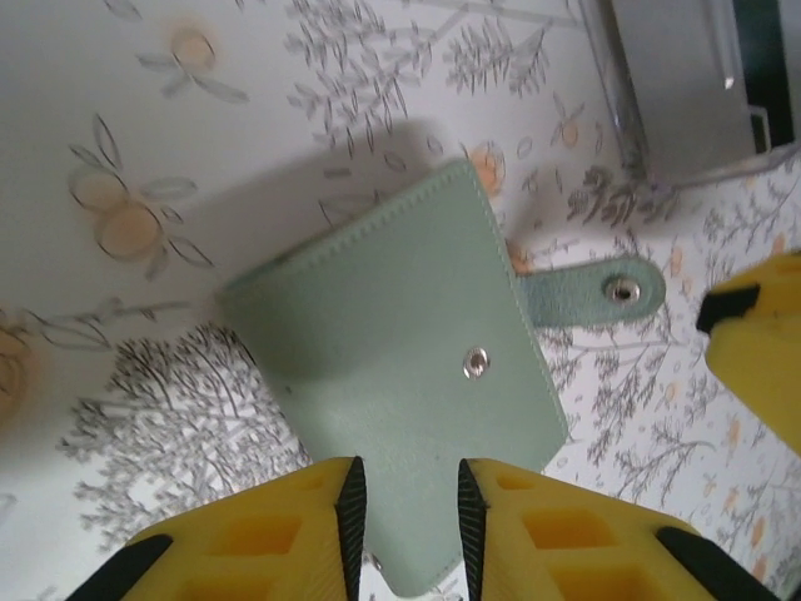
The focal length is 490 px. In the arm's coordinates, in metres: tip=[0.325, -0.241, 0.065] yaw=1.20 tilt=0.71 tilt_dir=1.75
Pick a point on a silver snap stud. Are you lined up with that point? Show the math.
Silver snap stud: at (477, 362)
Spot straight below the gripper: (341, 434)
Offset right in the picture ≈ 0.044 m
Offset up in the picture ≈ 0.012 m
Picture right, in the arm's axes = (cos(yaw), sin(yaw)) = (cos(1.20), sin(1.20)) = (0.362, 0.932)
Picture up, in the arm's axes = (-sin(yaw), cos(yaw)) = (-0.932, 0.362)
Move = offset right · picture right + offset up · picture up = 0.044 · (0.362, 0.932) + 0.012 · (-0.932, 0.362) = (0.005, 0.045) m
Target = tip + move = (0.325, -0.241) + (0.005, 0.045) = (0.330, -0.196) m
Length of the move = √(0.005² + 0.045²) = 0.045 m
Lined up (within 0.02 m)? 0.045 ≥ 0.02, so no
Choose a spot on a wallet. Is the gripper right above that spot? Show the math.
Wallet: at (388, 331)
Spot straight below the gripper: (341, 434)
Offset right in the picture ≈ 0.013 m
Offset up in the picture ≈ 0.024 m
Picture right, in the arm's axes = (cos(yaw), sin(yaw)) = (cos(1.20), sin(1.20)) = (0.362, 0.932)
Picture up, in the arm's axes = (-sin(yaw), cos(yaw)) = (-0.932, 0.362)
Move = offset right · picture right + offset up · picture up = 0.013 · (0.362, 0.932) + 0.024 · (-0.932, 0.362) = (-0.018, 0.021) m
Target = tip + move = (0.325, -0.241) + (-0.018, 0.021) = (0.307, -0.220) m
Length of the move = √((-0.018)² + 0.021²) = 0.028 m
Lined up (within 0.02 m)? 0.028 ≥ 0.02, so no
